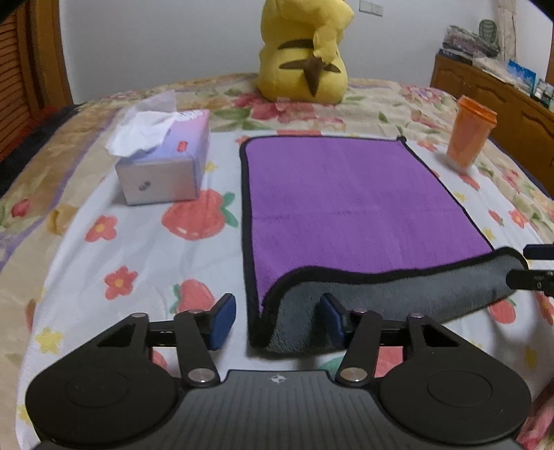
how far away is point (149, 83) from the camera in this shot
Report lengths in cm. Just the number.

125.3

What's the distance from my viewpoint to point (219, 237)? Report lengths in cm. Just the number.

23.8

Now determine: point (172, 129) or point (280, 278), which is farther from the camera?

point (172, 129)

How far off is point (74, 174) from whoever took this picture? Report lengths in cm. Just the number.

32.7

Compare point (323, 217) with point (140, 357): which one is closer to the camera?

point (140, 357)

